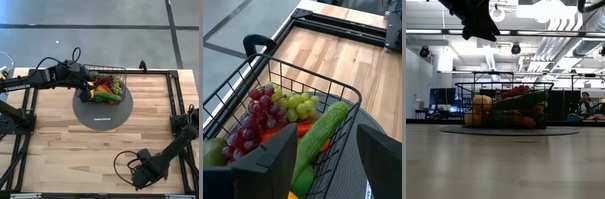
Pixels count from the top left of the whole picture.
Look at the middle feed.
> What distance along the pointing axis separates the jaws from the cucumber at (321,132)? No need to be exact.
~15 cm.
